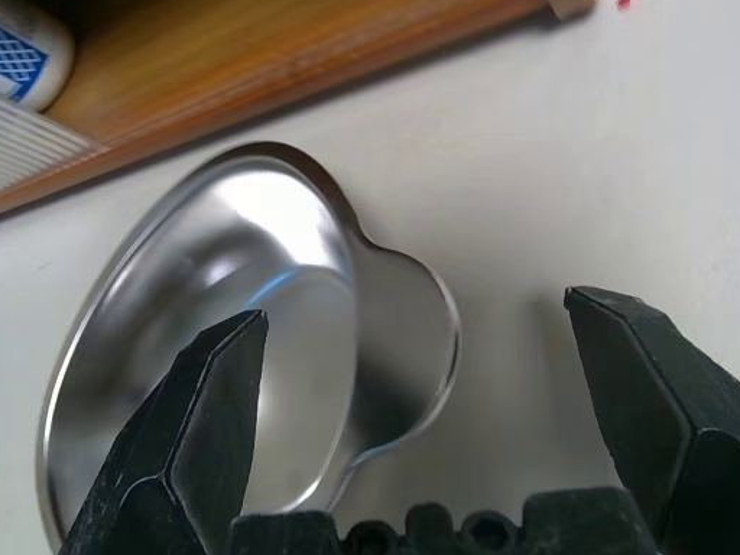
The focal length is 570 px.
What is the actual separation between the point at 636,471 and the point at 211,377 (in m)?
0.062

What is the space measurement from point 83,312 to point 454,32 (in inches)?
6.18

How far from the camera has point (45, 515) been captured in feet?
0.554

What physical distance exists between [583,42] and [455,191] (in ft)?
0.160

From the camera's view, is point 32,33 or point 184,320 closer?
point 184,320

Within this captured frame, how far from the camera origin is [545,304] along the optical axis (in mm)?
125

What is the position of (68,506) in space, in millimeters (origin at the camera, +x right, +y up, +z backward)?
(-92, -70, -168)

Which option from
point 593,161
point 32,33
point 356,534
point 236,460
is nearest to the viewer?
point 356,534

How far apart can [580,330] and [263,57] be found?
146 mm

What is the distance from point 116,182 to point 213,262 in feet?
0.301

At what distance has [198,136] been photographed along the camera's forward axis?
0.700 feet

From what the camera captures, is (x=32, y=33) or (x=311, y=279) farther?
(x=32, y=33)

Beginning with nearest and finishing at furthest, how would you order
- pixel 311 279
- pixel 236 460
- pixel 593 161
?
pixel 236 460, pixel 593 161, pixel 311 279

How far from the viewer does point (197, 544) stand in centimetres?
6.9

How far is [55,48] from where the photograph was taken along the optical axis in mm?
267

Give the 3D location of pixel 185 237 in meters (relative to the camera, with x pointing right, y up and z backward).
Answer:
(-0.060, 0.013, -0.183)

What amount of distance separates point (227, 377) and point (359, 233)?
52 millimetres

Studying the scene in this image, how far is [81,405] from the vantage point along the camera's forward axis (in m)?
0.189

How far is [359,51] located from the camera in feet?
0.559

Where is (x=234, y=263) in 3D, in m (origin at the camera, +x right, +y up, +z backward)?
(-0.042, 0.004, -0.177)

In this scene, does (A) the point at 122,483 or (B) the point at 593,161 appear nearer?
(A) the point at 122,483

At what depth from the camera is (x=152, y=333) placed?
201mm

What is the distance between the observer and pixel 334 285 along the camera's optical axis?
15.7 cm
